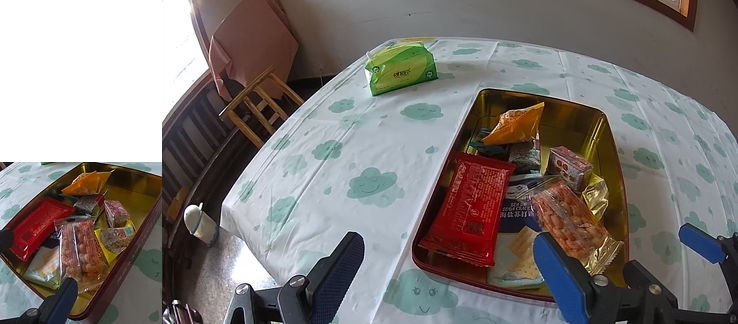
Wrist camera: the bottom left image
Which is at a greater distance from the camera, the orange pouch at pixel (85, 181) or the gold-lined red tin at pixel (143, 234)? The orange pouch
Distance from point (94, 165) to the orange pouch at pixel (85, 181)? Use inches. Around 3.0 in
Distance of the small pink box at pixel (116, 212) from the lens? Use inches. Around 8.1 in
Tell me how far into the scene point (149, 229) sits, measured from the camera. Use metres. Around 0.201 m
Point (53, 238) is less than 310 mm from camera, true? Yep
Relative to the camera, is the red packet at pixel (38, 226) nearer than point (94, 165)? Yep
